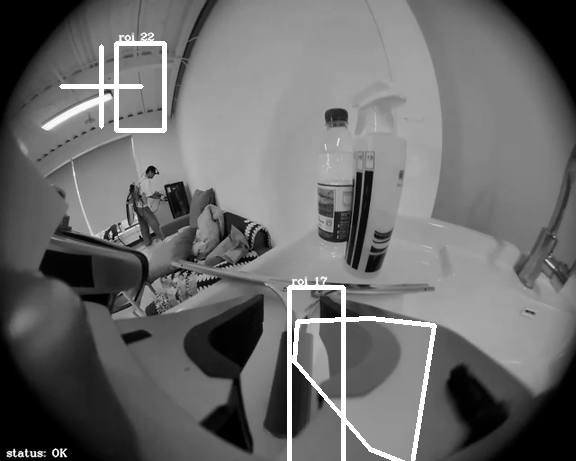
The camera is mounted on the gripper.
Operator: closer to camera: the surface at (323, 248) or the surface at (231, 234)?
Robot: the surface at (323, 248)
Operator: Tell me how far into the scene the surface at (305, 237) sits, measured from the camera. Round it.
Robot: Maybe 27 cm.
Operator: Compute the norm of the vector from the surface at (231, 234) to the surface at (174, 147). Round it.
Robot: They're about 337 cm apart.
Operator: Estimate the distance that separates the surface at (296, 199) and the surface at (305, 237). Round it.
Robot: 25 cm
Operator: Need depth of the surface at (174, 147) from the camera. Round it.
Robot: Roughly 228 cm from the viewpoint.
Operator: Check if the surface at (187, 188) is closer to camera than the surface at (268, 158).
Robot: no
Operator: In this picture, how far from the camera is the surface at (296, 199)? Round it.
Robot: Close to 48 cm.
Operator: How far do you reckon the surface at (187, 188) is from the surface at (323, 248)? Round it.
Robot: Somewhere around 338 cm.
